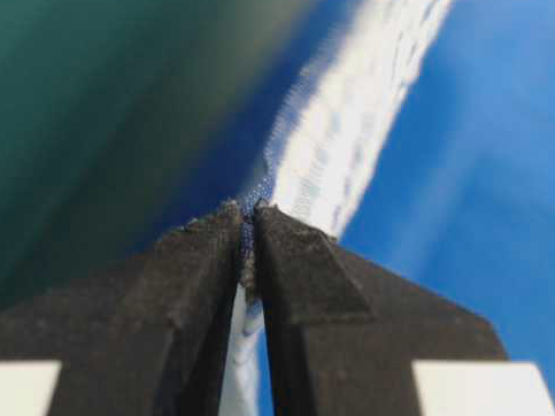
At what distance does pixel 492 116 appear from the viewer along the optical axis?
449 mm

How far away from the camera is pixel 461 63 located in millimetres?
475

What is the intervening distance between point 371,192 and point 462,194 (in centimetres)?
5.0

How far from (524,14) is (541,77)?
5.6 centimetres

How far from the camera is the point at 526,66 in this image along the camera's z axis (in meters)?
0.469

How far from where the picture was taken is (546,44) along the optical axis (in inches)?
18.79

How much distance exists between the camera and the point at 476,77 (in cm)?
46.7

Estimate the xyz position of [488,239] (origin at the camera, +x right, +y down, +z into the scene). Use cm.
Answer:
(11.4, 1.7, 40.0)

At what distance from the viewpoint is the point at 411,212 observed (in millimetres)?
415

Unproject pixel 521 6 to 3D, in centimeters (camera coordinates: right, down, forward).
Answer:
(16.3, -13.5, 49.6)

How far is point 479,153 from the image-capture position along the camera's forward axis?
0.435m

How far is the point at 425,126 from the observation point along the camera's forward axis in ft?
1.479

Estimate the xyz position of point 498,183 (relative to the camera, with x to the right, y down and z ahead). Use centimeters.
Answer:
(12.5, -1.4, 42.1)

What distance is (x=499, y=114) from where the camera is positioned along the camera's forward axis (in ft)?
1.474
